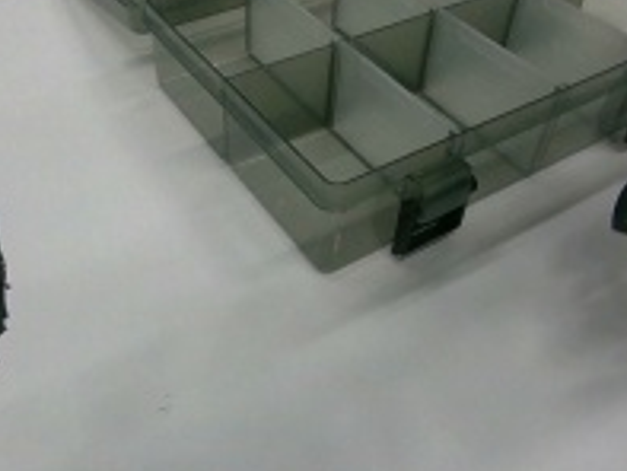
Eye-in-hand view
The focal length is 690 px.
- Between the point at 160,313 and the point at 7,453, what's closest to the camera?
- Pretty sure it's the point at 7,453.
- Camera distance of the point at 116,230?
- It's 24 cm away.
- Looking at this photo, what's the depth of the point at 46,408?
- Somewhere near 19 cm.
- Depth reading at the point at 342,84?
- Estimated at 26 cm.
- Estimate the distance that separates the point at 342,84 and the point at 609,268.
- My estimate is 11 cm.
- How far do you reckon the point at 389,246 is from the point at 46,408?
- I get 12 cm.
- How far is the point at 389,246 from where the picture was taken?
- Looks like 24 cm.
